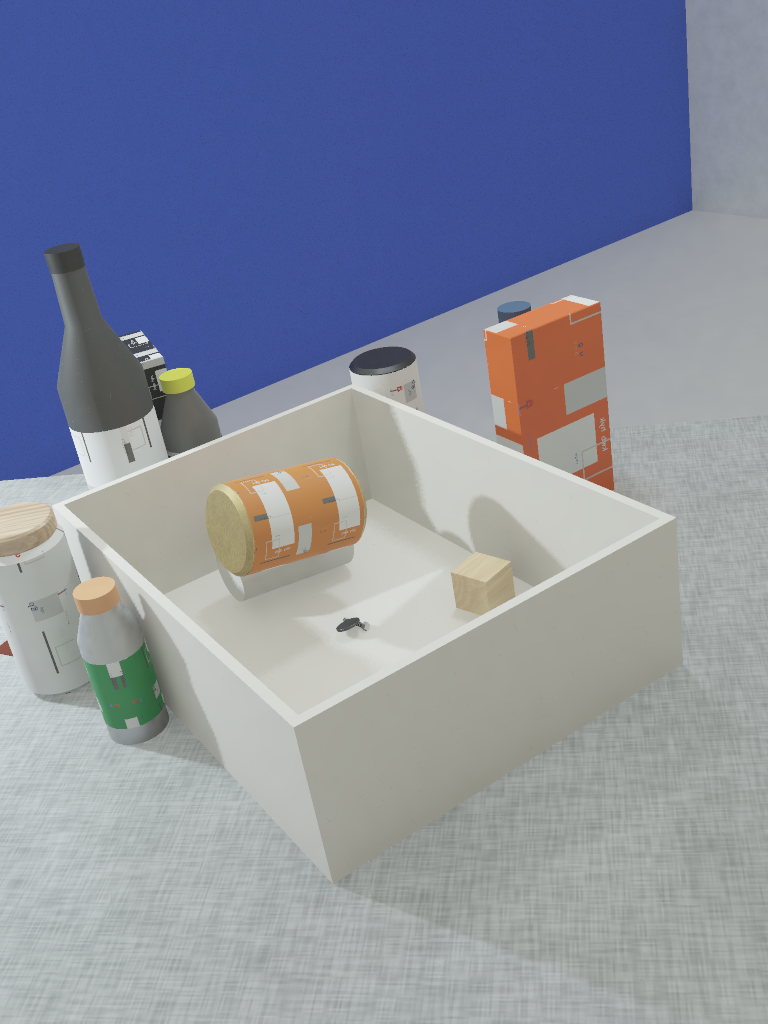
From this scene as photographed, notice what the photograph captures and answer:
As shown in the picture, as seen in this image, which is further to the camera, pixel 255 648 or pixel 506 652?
pixel 255 648

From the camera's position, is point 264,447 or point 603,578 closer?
point 603,578

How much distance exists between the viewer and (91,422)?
974 millimetres

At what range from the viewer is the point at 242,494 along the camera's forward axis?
856 mm

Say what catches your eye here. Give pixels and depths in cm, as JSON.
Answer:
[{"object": "jar", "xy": [40, 599], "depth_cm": 85.8}, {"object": "box", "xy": [553, 387], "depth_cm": 96.9}]

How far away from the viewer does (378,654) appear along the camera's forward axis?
0.88 m

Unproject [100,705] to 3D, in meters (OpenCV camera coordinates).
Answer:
(-0.206, 0.141, 0.826)

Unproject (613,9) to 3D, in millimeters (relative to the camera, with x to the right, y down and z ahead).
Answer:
(863, -1889, 4270)

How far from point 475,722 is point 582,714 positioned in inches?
3.79

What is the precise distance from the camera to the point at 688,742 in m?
0.74

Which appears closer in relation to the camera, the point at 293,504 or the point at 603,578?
the point at 603,578

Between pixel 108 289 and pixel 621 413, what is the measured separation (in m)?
1.55

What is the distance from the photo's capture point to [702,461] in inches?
42.31

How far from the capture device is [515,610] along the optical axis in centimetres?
69.6

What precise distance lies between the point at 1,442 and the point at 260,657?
2663 mm

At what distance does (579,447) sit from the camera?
1009 millimetres

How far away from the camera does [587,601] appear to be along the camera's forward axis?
73.2 cm

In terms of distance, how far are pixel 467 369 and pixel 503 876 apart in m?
3.09
